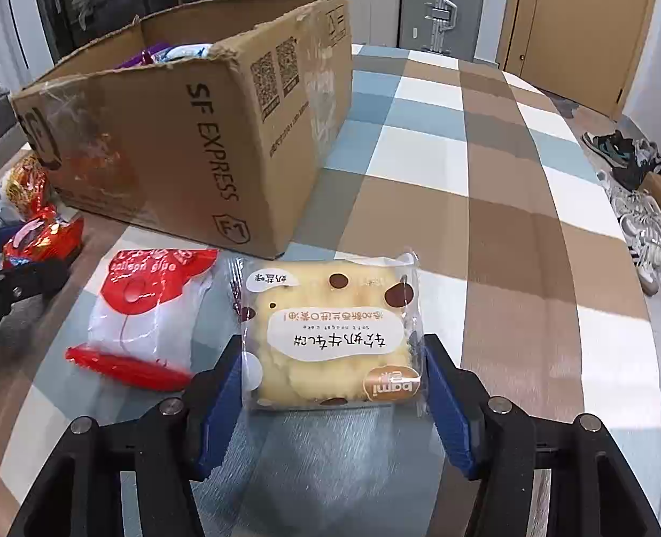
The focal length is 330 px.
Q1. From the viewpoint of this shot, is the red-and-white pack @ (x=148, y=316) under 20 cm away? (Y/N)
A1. Y

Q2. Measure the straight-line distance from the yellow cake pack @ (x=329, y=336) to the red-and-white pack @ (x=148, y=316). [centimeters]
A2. 7.1 cm

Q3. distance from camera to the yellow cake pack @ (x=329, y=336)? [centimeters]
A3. 10.9 cm

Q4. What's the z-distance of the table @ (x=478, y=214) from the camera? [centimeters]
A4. 17.4 cm

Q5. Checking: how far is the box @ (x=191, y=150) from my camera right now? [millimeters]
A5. 107 mm

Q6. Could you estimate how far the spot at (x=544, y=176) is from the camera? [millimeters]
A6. 198 mm

